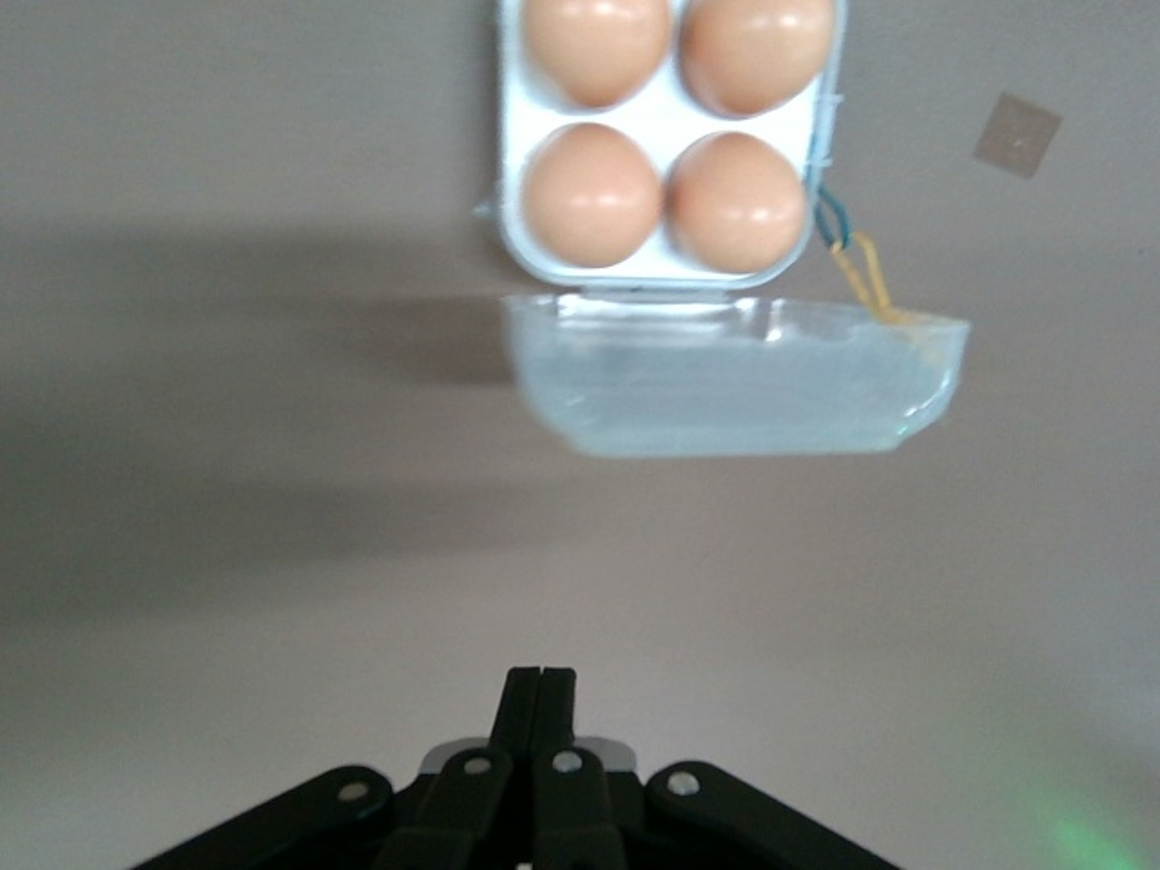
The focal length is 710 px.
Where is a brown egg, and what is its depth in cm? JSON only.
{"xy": [734, 191], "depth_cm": 20.3}
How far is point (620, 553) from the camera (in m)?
0.317
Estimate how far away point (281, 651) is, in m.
0.309
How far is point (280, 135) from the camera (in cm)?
22.7
